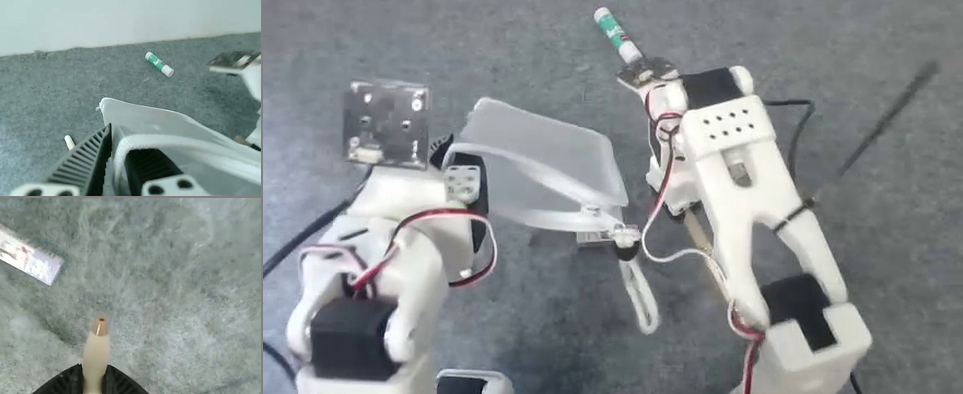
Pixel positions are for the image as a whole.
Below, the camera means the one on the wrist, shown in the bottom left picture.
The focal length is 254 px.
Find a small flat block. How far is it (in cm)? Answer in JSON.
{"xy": [10, 249], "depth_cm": 15.6}
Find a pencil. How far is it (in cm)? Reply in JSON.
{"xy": [95, 346], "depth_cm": 11.7}
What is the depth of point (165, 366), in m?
0.211
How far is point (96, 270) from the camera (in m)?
0.174
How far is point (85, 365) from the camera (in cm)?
12.4
